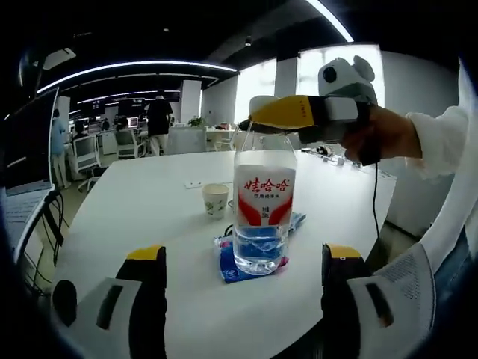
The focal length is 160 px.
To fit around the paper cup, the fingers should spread 5.9 centimeters.
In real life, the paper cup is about 9.5 centimeters long.
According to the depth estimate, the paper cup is 39.9 centimeters from the camera.
